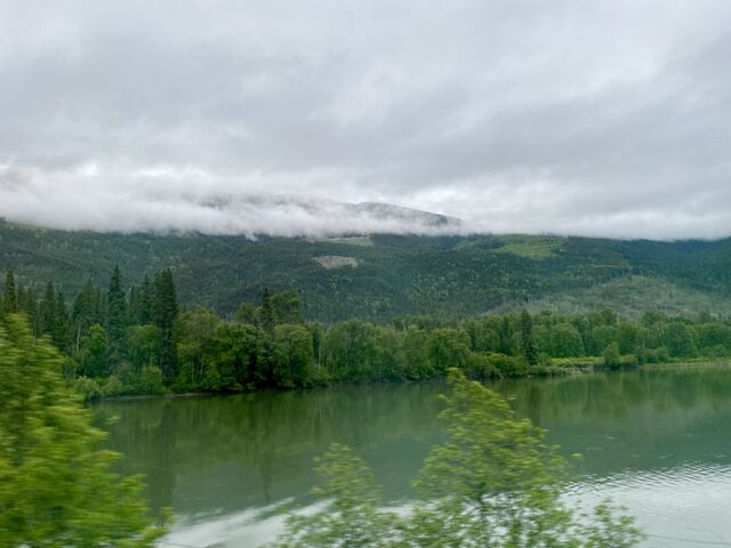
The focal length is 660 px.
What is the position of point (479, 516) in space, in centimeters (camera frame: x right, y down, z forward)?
(169, 361, 974)

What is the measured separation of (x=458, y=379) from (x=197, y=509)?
909 inches

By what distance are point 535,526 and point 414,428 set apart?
43.5m

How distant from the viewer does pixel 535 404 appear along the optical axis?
65.9m

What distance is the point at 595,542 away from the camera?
9.71m

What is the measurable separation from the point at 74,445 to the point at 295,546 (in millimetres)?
3996

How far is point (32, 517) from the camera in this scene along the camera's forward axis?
743 centimetres

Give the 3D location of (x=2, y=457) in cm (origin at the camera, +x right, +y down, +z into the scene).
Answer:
(-429, 217, 775)

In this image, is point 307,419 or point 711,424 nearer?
point 711,424

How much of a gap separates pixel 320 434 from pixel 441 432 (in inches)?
390

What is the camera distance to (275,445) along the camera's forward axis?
47.6 m

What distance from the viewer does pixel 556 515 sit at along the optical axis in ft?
31.3

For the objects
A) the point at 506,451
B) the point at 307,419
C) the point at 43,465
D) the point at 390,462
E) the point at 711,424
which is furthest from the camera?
the point at 307,419

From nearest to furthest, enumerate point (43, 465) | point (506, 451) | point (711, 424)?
point (43, 465) → point (506, 451) → point (711, 424)

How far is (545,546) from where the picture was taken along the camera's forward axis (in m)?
9.42

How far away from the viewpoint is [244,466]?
40531mm

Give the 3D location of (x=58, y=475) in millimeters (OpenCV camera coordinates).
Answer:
(-3544, 2330, 7574)

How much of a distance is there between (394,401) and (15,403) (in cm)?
7021

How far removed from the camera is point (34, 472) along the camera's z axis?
24.3 feet

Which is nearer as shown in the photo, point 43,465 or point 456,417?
point 43,465

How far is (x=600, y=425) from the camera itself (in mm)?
50406

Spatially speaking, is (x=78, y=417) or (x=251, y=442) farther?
(x=251, y=442)

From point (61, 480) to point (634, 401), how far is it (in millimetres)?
68535
